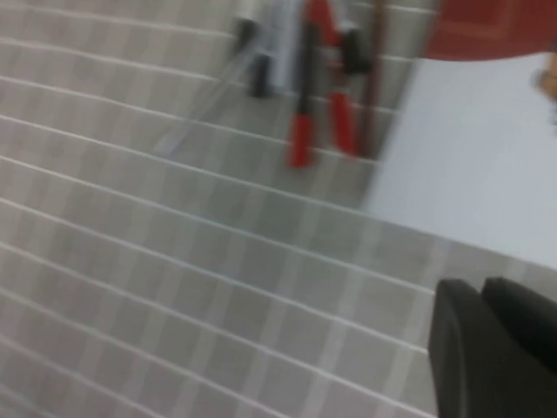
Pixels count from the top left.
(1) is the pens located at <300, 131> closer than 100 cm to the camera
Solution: Yep
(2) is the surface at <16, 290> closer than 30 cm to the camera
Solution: Nope
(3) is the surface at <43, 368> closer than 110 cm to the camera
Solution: Yep
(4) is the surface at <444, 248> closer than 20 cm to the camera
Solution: Nope
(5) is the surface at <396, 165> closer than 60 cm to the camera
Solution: Yep
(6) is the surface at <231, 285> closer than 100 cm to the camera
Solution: Yep
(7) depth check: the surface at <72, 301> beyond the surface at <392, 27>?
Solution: Yep
